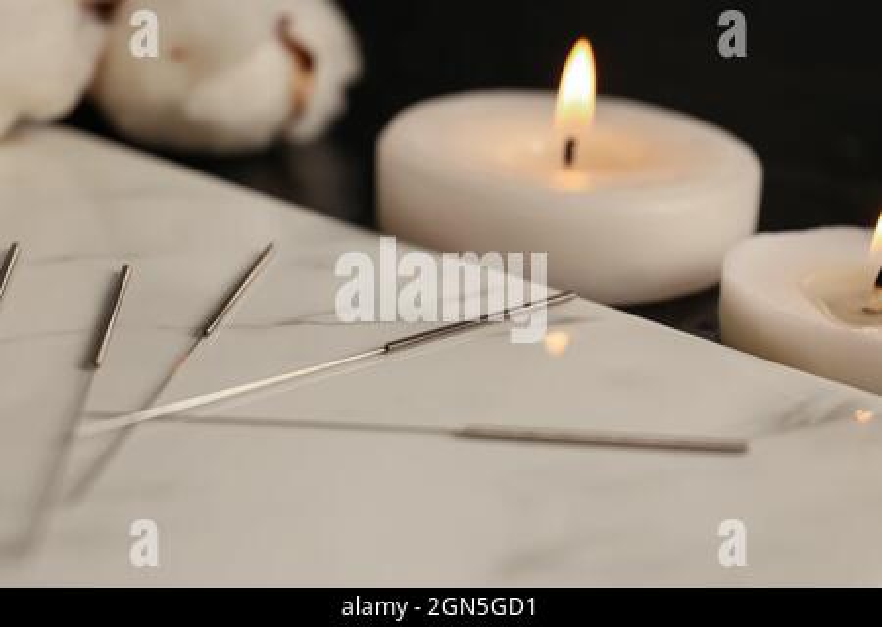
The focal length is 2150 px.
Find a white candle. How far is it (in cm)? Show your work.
Position in the image: (579, 206)
Edge pixels: (379, 159), (755, 214)
Size in pixels = sqrt((755 - 379)**2 + (214 - 159)**2) = 380 px
Actual size ~ 4.1 cm
Depth = focal length * actual size / size in pixels = 2150 * 4.1 / 380 = 23.2 cm
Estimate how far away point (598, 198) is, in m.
0.223
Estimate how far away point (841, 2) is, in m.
0.263
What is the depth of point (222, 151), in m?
0.266
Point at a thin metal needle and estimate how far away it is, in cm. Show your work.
Position in the image: (502, 435)
Edge pixels: (181, 416), (745, 447)
Size in pixels = sqrt((745 - 181)**2 + (447 - 416)**2) = 565 px
Actual size ~ 5.0 cm
Depth = focal length * actual size / size in pixels = 2150 * 5.0 / 565 = 19.0 cm
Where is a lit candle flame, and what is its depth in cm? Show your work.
Position in the image: (577, 98)
Edge pixels: (567, 163), (583, 38)
Size in pixels = sqrt((583 - 567)**2 + (163 - 38)**2) = 126 px
Actual size ~ 1.4 cm
Depth = focal length * actual size / size in pixels = 2150 * 1.4 / 126 = 23.9 cm
